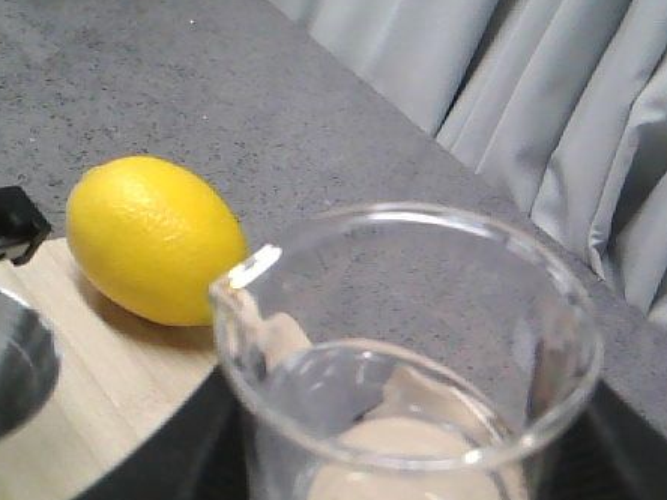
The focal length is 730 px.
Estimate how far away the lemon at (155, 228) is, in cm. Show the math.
True size ~ 6.3 cm
Edges: (116, 301), (187, 171)
Size in the image = sqrt((187 - 116)**2 + (301 - 171)**2) = 148 px
Distance from the camera = focal length * true size / size in the image = 730 * 6.3 / 148 = 31.1 cm
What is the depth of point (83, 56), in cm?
53.2
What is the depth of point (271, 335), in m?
0.108
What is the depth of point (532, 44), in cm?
61.2
